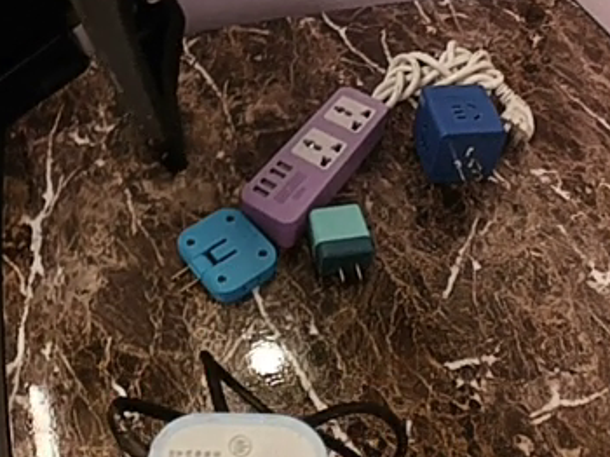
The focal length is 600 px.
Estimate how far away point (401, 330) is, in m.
0.403
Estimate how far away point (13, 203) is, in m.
0.488
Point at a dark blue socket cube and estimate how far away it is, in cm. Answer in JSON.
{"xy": [459, 133], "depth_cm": 44.0}
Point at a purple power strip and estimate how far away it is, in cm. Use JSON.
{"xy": [316, 149], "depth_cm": 47.3}
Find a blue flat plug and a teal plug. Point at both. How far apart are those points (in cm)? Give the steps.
Blue flat plug: pixel (227, 255), depth ≈ 43.1 cm
Teal plug: pixel (340, 241), depth ≈ 42.0 cm
Gap in the image plane ≈ 8.1 cm
Depth gap = 43.1 - 42.0 = 1.1 cm
Total distance = sqrt(gap in the image plane^2 + depth gap^2) = sqrt(8.1^2 + 1.1^2) = 8.2 cm
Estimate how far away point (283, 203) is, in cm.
44.0
